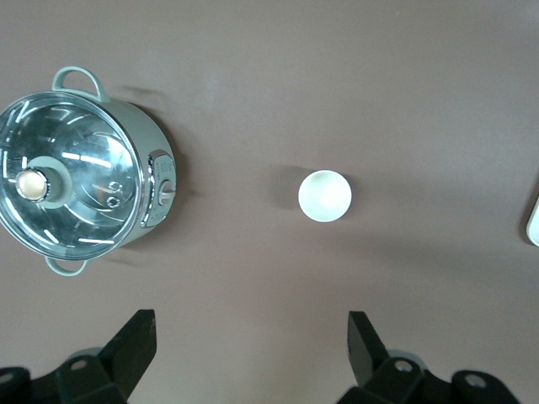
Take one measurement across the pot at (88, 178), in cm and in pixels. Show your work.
Physical size ≈ 23.7 cm
Opposite edges: (25, 97), (127, 241)
Size in pixels = √((127 − 25)² + (241 − 97)²) = 176 px
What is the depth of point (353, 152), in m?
0.54
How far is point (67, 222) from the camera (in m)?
0.51
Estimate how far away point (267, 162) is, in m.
0.56
